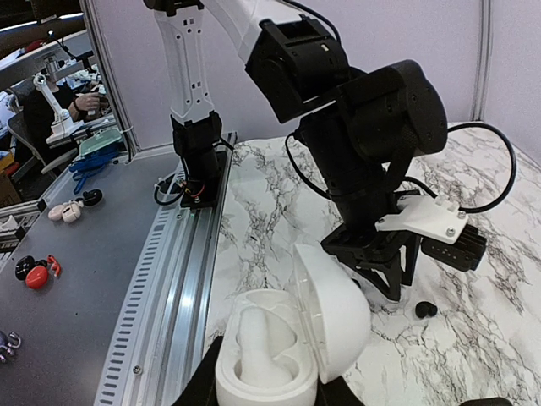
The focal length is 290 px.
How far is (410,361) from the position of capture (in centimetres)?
24.0

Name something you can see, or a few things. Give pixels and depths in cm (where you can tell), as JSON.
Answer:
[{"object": "grey perforated workbench", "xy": [77, 288], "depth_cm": 38.6}, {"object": "person", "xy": [42, 114]}]

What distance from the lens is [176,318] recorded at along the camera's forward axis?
1.088 ft

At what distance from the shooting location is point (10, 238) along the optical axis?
20.22 inches

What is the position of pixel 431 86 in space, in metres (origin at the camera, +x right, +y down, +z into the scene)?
(0.125, -0.085, 0.181)

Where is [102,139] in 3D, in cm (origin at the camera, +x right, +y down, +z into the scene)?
(-50.5, -19.5, 80.9)

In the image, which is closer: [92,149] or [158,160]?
[158,160]

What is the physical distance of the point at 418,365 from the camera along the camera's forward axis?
0.234 metres

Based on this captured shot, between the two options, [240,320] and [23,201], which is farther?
[23,201]

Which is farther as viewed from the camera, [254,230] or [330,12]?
[330,12]

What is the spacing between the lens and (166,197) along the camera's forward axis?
1.834 feet

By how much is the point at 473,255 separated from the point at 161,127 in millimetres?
746

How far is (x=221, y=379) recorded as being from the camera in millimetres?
64

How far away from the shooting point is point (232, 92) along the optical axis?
702 millimetres

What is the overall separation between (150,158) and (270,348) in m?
0.734

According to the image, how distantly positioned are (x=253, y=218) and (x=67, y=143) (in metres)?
1.123

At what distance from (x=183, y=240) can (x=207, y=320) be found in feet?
0.528

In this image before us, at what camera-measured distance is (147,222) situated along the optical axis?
1.648 feet
